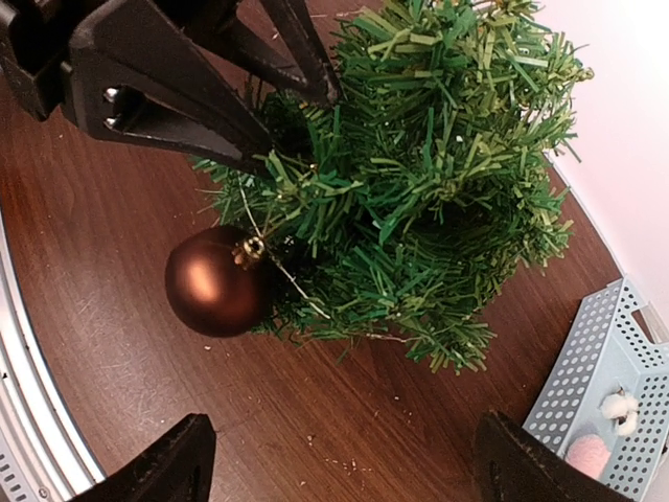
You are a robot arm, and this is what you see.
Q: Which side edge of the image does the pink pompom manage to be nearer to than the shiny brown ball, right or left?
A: right
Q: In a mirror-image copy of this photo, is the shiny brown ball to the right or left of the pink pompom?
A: right
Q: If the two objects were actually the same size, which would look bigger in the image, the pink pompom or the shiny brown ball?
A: the shiny brown ball
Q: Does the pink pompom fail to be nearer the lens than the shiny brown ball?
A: yes
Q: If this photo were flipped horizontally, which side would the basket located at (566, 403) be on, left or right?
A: left
